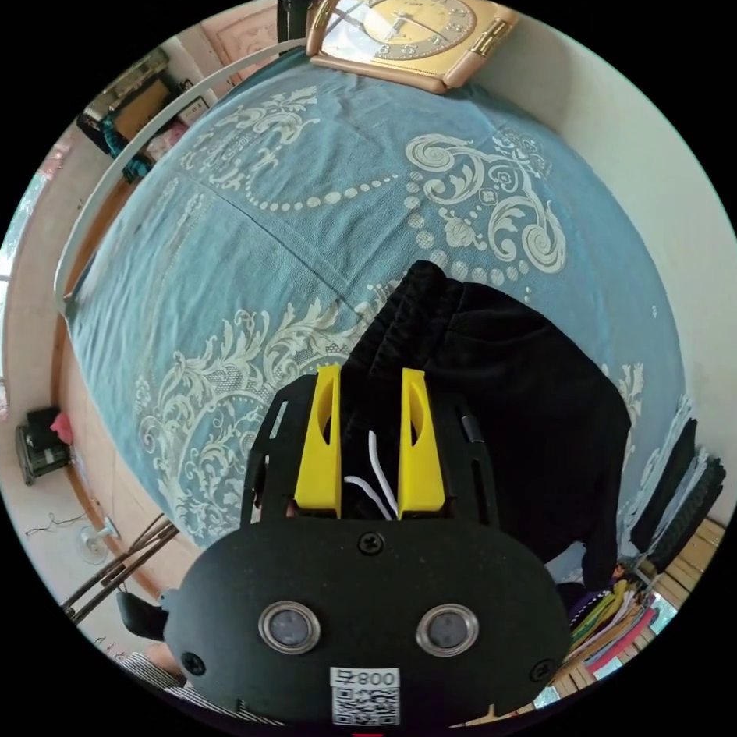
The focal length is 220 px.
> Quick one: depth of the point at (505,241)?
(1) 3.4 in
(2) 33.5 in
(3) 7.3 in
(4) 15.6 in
3
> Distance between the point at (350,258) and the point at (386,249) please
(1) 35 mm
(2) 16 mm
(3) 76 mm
1
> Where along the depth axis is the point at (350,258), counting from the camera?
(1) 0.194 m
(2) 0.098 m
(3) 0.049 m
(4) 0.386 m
1
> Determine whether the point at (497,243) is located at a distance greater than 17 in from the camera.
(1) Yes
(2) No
2
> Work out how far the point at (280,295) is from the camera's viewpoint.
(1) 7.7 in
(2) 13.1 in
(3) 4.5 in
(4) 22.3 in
1
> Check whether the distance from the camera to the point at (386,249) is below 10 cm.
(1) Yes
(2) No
2
